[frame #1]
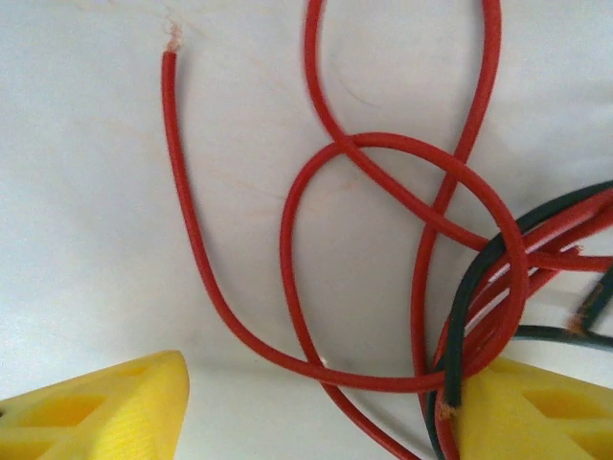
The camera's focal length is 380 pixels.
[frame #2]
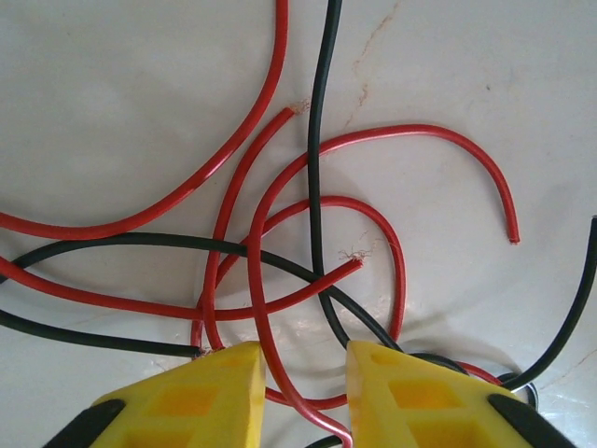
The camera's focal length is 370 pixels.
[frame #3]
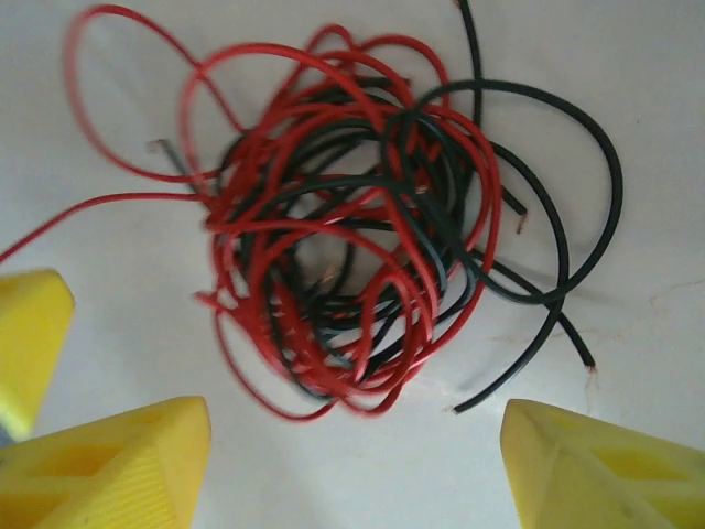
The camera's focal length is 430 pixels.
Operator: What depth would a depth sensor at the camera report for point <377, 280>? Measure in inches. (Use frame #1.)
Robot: 3.6 in.
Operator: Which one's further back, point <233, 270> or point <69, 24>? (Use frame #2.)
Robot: Point <233, 270> is deeper.
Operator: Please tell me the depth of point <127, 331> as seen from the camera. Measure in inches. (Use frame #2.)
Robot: The depth is 4.2 in.
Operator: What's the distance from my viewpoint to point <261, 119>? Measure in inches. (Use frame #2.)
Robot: 4.0 in.
